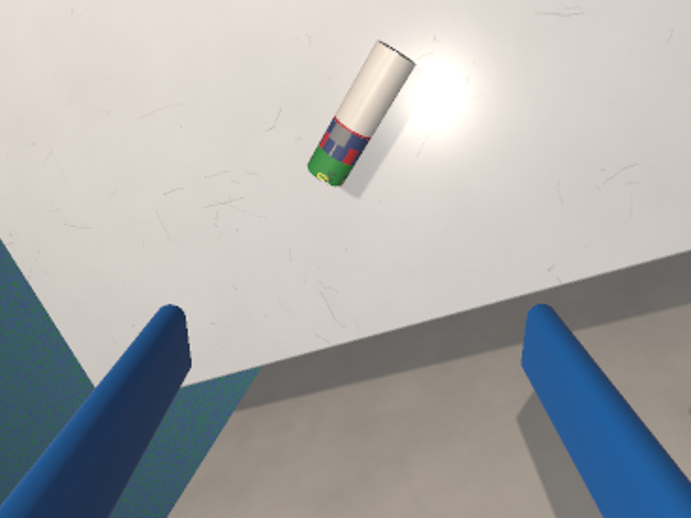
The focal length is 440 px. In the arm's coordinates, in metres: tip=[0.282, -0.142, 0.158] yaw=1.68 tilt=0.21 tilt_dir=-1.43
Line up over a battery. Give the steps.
Battery: pixel (359, 113)
Spot straight below the gripper: (409, 189)
Gap right in the image: about -0.022 m
Gap up in the image: about 0.042 m
Image right, in the arm's axes = (cos(yaw), sin(yaw)) = (cos(1.68), sin(1.68)) = (-0.109, 0.994)
Image up, in the arm's axes = (-sin(yaw), cos(yaw)) = (-0.994, -0.109)
Move = gap right * image right + gap up * image up = -0.022 * (-0.109, 0.994) + 0.042 * (-0.994, -0.109) = (-0.039, -0.026) m
Goal = tip + move = (0.282, -0.142) + (-0.039, -0.026) = (0.243, -0.168) m
Length of the move = sqrt((-0.039)^2 + (-0.026)^2) = 0.047 m
Lined up to begin with (within 0.02 m)? 0.047 >= 0.02, so no
